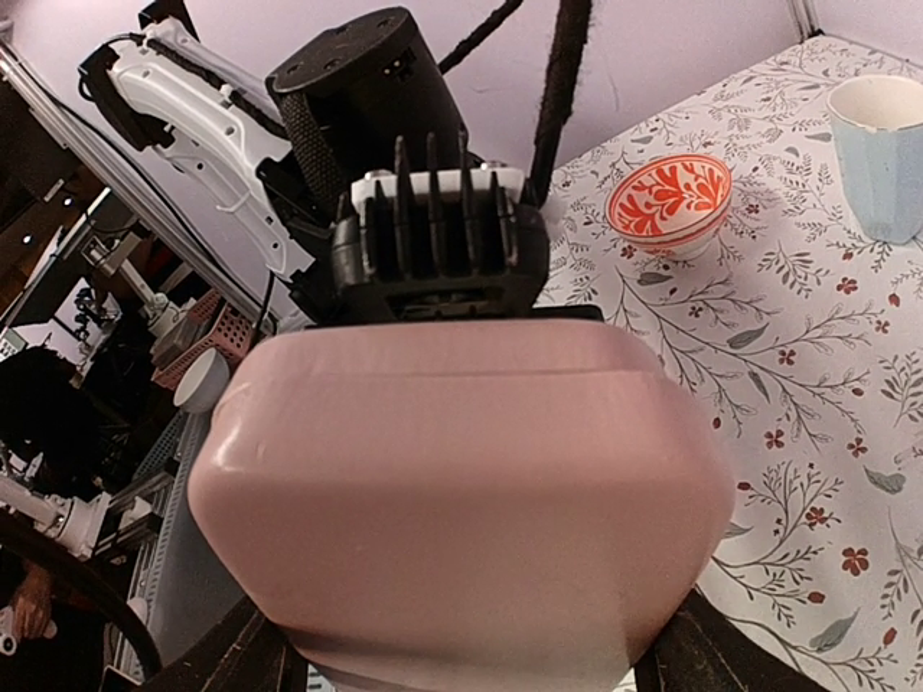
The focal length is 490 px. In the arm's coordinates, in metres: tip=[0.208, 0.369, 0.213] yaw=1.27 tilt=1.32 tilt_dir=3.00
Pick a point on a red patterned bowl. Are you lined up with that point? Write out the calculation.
Red patterned bowl: pixel (678, 195)
Where the gripper would land if lowered straight down: (470, 594)
Error right in the picture ≈ 0.130 m
Error up in the picture ≈ 0.362 m
Picture right, in the arm's axes = (cos(yaw), sin(yaw)) = (cos(1.27), sin(1.27)) = (0.296, 0.955)
Picture up, in the arm's axes = (-sin(yaw), cos(yaw)) = (-0.955, 0.296)
Move = error right × picture right + error up × picture up = 0.130 × (0.296, 0.955) + 0.362 × (-0.955, 0.296) = (-0.307, 0.231) m
Target = tip + move = (0.208, 0.369) + (-0.307, 0.231) = (-0.099, 0.600) m
Distance to move = √((-0.307)² + 0.231²) = 0.384 m
Lined up (within 0.02 m)? 0.384 ≥ 0.02, so no
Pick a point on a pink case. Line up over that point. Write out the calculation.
Pink case: pixel (466, 505)
Where the gripper would land if lowered straight down: (470, 594)
Error right in the picture ≈ 0.026 m
Error up in the picture ≈ -0.005 m (measured parallel to the ground, though from here the point appears above the landing spot)
Picture right, in the arm's axes = (cos(yaw), sin(yaw)) = (cos(1.27), sin(1.27)) = (0.296, 0.955)
Picture up, in the arm's axes = (-sin(yaw), cos(yaw)) = (-0.955, 0.296)
Move = error right × picture right + error up × picture up = 0.026 × (0.296, 0.955) + (-0.005) × (-0.955, 0.296) = (0.012, 0.023) m
Target = tip + move = (0.208, 0.369) + (0.012, 0.023) = (0.220, 0.392) m
Distance to move = √(0.012² + 0.023²) = 0.026 m
Lined up before the move (within 0.02 m)? 0.026 ≥ 0.02, so no
